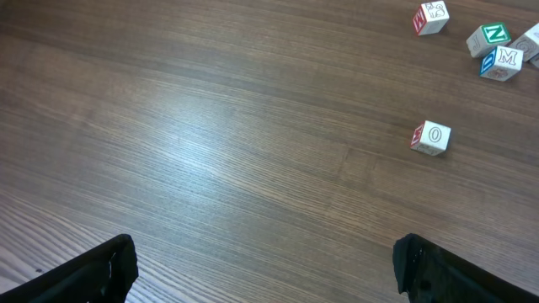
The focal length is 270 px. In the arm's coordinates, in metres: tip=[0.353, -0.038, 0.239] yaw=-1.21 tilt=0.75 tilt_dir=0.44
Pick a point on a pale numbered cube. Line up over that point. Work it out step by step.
Pale numbered cube: at (502, 61)
Where the gripper would land: (284, 239)
Gap right in the picture ≈ 0.288 m
Gap up in the picture ≈ 0.222 m
Picture right, in the arm's axes = (cos(yaw), sin(yaw)) = (cos(-1.21), sin(-1.21)) = (0.353, -0.936)
Picture up, in the arm's axes = (-sin(yaw), cos(yaw)) = (0.936, 0.353)
Move = gap right × picture right + gap up × picture up = 0.288 × (0.353, -0.936) + 0.222 × (0.936, 0.353) = (0.309, -0.191) m
New position = tip + move = (0.353, -0.038) + (0.309, -0.191) = (0.662, -0.229) m
Length of the move = √(0.309² + (-0.191)²) = 0.363 m
Lined up before moving (within 0.02 m)? 0.363 ≥ 0.02, so no
